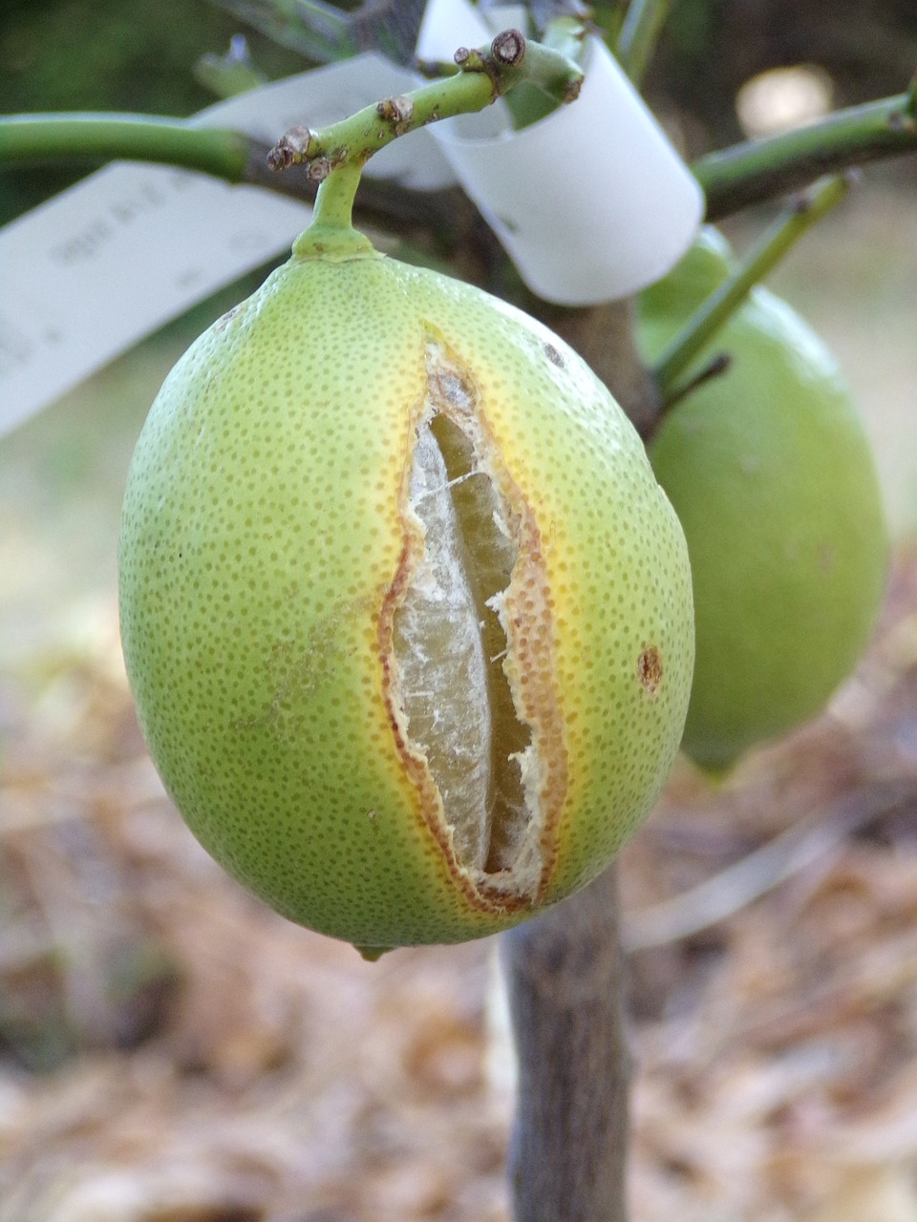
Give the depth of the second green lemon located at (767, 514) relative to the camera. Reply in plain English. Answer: By my estimate, the second green lemon located at (767, 514) is 0.282 m from the camera.
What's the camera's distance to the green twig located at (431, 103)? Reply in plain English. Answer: From where the picture was taken, the green twig located at (431, 103) is about 0.200 m away.
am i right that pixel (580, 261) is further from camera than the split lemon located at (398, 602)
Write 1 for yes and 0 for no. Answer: 1
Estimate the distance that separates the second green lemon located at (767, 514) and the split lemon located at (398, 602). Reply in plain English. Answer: The 3D distance between the second green lemon located at (767, 514) and the split lemon located at (398, 602) comes to 0.091 m.
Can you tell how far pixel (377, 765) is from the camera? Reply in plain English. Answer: By my estimate, pixel (377, 765) is 0.206 m from the camera.
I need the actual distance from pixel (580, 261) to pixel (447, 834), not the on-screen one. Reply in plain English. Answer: Pixel (580, 261) and pixel (447, 834) are 0.074 m apart.
